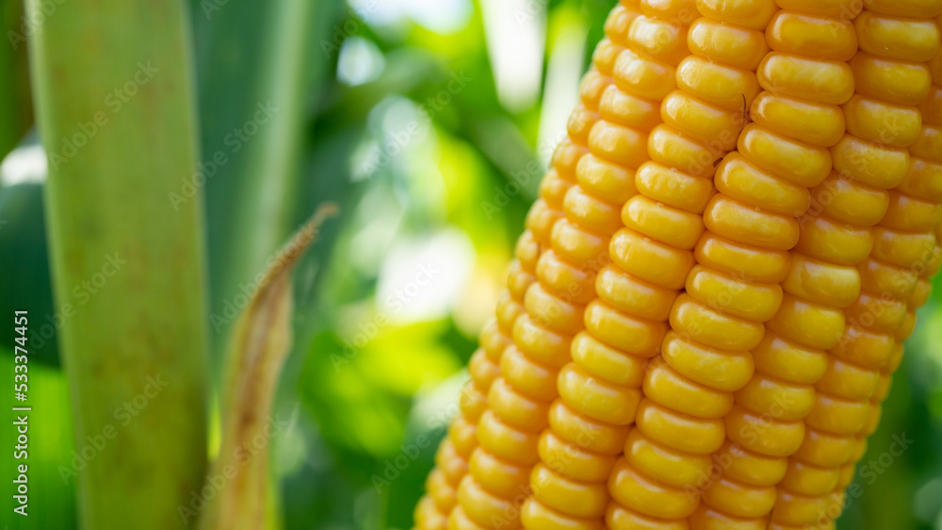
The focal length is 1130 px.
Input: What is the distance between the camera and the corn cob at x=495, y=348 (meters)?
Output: 0.133
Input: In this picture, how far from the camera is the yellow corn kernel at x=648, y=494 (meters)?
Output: 0.119
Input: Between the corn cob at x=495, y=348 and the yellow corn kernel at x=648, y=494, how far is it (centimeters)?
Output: 2.5
